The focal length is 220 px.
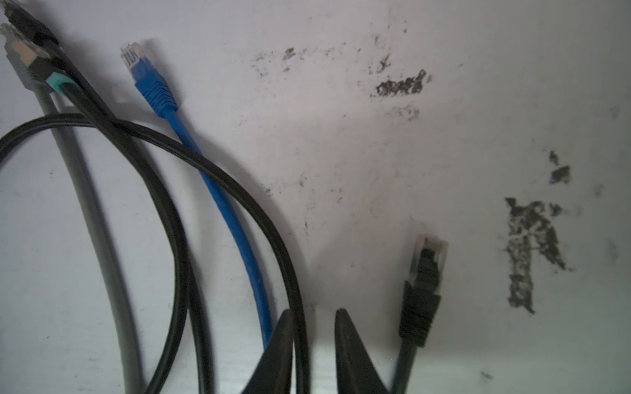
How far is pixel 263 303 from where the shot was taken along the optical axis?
109 mm

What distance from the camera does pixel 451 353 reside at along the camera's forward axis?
0.100 m

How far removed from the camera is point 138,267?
123 mm

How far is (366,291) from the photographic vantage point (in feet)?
0.351

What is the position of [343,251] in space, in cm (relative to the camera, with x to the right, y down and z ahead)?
(1.5, 2.7, 11.0)

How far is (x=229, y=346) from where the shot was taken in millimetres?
113

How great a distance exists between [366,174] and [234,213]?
71 millimetres

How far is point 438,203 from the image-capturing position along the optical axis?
4.19 inches

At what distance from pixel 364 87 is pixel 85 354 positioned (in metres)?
0.206

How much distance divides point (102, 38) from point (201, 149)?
0.101 m

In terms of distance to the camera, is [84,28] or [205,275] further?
[84,28]

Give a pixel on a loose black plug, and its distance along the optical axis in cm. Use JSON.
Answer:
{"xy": [425, 273], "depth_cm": 9.7}

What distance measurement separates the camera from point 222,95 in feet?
0.415

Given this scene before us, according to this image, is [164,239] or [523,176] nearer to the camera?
[523,176]

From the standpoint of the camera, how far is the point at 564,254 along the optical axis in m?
0.097

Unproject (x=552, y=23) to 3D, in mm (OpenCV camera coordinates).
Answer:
(116, -77, 107)

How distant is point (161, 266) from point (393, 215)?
12.7cm

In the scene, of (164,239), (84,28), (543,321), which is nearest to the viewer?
(543,321)
